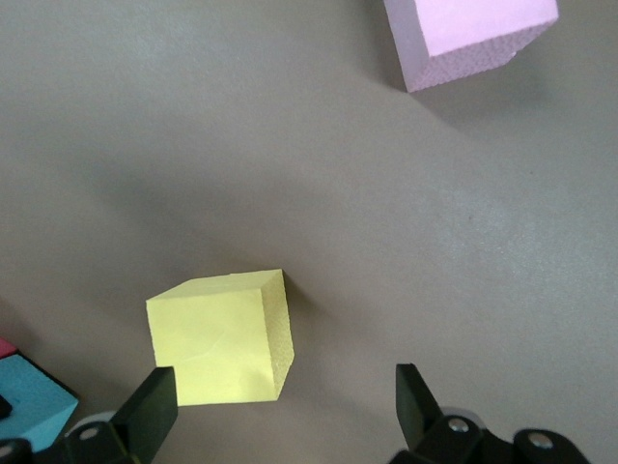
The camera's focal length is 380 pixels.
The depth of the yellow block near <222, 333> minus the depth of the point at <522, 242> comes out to -1.5 inches.
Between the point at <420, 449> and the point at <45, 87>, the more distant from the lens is the point at <45, 87>.
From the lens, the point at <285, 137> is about 9.5 inches away.
